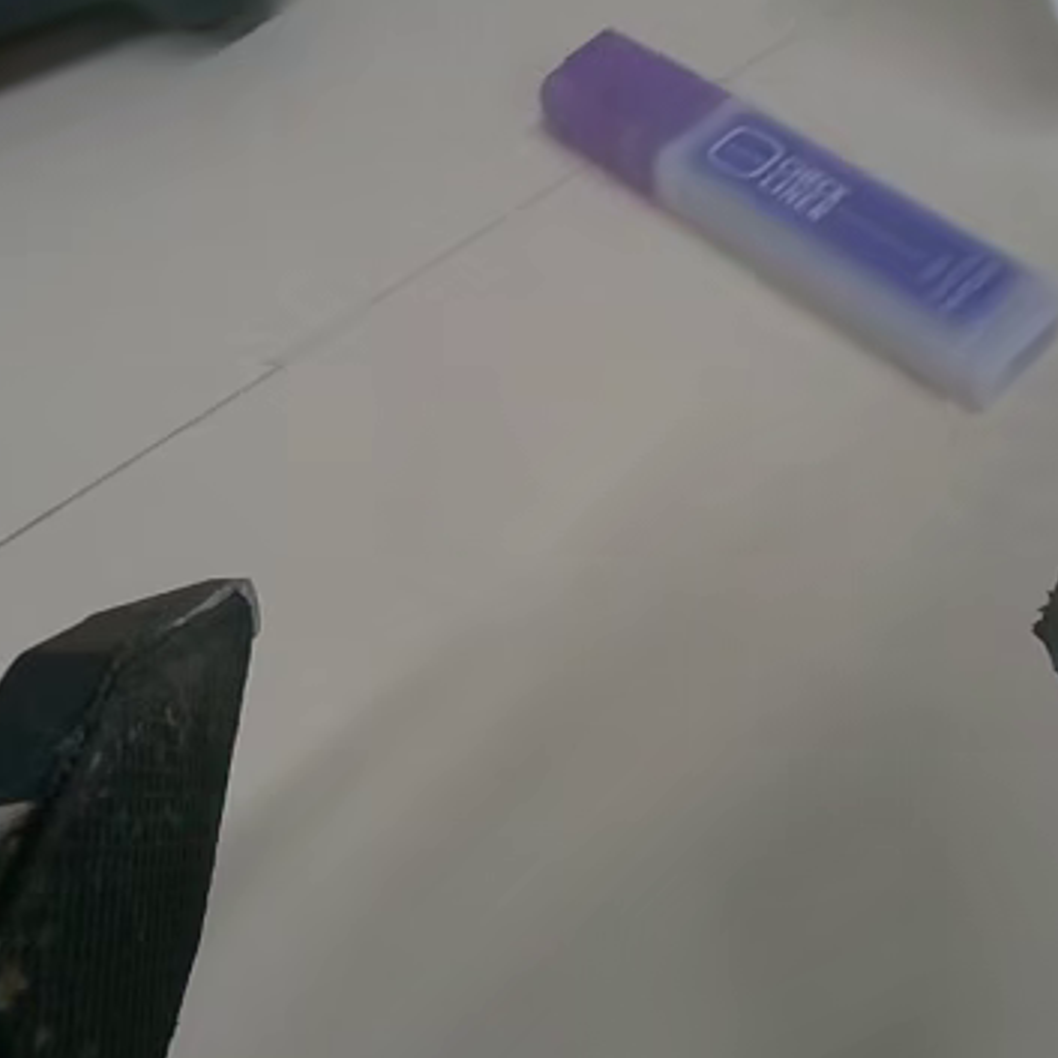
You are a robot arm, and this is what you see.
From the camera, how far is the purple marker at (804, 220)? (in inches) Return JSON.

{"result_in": 8.6}

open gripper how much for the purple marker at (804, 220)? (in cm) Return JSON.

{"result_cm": 2.6}

